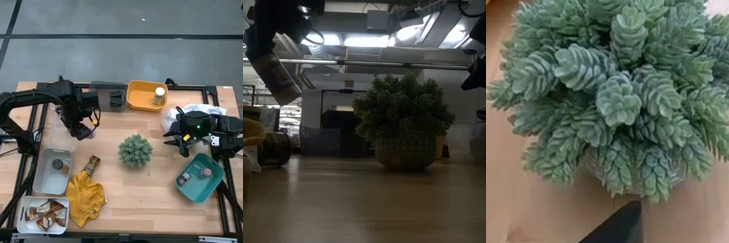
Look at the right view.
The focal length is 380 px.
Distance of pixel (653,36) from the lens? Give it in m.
0.185 m
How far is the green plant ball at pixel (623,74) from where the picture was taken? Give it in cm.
17.7 cm
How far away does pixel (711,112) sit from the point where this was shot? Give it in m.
0.180 m
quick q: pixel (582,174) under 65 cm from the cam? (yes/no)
Yes
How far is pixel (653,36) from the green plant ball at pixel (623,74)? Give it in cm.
2.6 cm
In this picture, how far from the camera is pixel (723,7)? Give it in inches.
14.6 in
